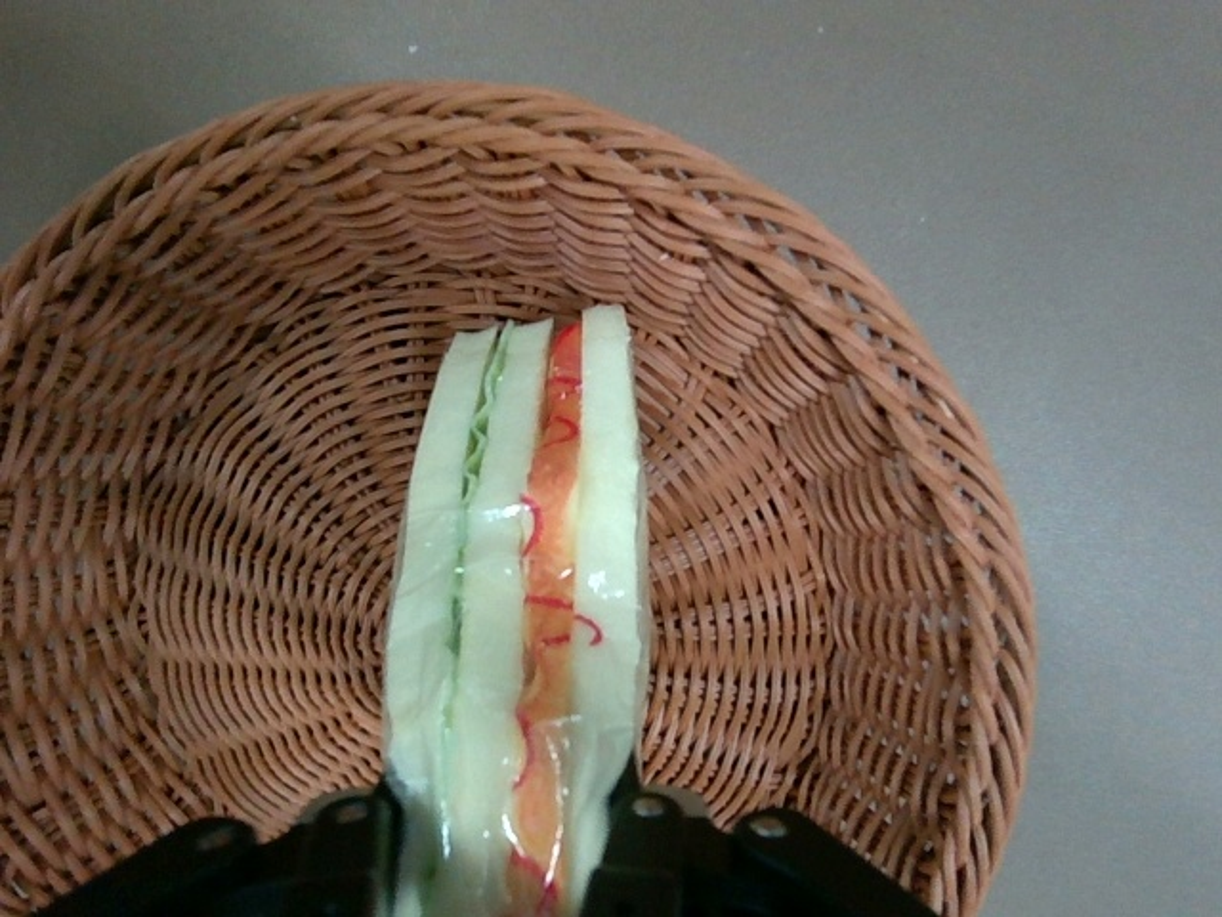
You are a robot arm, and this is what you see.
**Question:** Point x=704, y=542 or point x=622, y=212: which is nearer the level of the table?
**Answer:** point x=704, y=542

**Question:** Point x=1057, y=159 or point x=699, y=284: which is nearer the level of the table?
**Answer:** point x=1057, y=159

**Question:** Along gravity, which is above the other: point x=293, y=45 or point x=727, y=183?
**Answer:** point x=727, y=183

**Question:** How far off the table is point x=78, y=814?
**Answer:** 0.034 m

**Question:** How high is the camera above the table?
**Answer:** 0.227 m

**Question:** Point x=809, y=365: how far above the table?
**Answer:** 0.042 m

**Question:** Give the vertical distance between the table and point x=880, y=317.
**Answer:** 0.056 m

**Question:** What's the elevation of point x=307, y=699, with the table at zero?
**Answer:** 0.017 m

